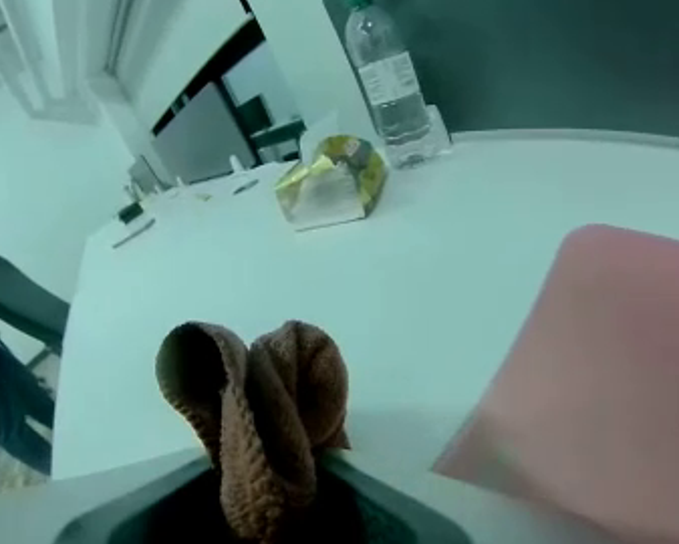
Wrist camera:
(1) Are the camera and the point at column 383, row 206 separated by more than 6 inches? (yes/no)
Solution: Yes.
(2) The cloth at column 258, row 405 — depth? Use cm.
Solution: 7.5 centimetres.
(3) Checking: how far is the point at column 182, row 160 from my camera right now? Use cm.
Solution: 108.5 centimetres.
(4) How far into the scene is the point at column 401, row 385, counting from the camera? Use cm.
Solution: 15.4 centimetres.
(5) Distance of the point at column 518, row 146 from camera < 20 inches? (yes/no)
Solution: Yes.
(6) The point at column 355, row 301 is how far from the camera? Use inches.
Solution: 8.7 inches.
